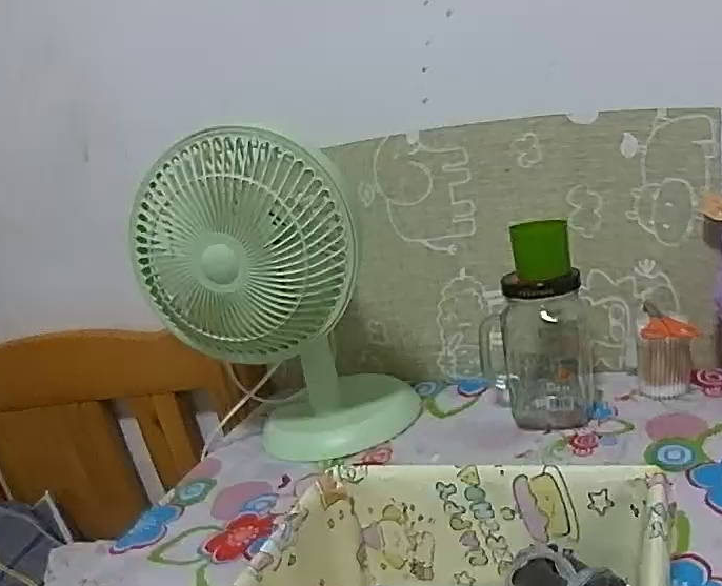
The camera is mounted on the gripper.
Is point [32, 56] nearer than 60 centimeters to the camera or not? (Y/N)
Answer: N
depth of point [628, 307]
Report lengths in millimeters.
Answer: 655 millimeters
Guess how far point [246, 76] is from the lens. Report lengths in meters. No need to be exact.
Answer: 0.75 meters
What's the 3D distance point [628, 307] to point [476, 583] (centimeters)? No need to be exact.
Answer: 41 centimeters
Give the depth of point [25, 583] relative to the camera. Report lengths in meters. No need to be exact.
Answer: 0.85 meters
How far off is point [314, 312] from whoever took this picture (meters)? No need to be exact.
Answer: 0.57 meters
